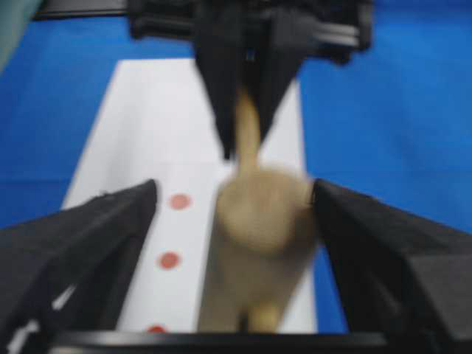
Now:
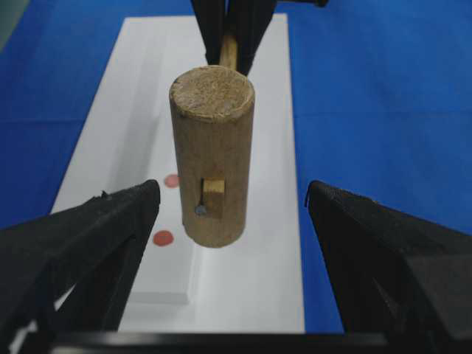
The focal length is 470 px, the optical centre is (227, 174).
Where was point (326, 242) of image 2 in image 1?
on the gripper
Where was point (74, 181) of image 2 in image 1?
hidden
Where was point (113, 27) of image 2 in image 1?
[106, 72]
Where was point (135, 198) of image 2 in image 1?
on the gripper
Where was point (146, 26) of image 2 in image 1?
[141, 71]
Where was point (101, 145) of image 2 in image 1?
hidden
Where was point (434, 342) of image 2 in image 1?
on the gripper
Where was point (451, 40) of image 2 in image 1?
out of view
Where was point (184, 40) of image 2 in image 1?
[183, 87]
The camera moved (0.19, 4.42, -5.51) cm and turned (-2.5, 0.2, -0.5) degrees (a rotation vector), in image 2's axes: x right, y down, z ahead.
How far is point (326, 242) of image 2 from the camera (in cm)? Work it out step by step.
In image 1: it moves with the camera, so can't triangulate
Depth by eye ~ 14.5 cm
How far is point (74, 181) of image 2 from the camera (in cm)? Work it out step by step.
In image 1: hidden, so can't triangulate
Depth by eye ~ 45.1 cm
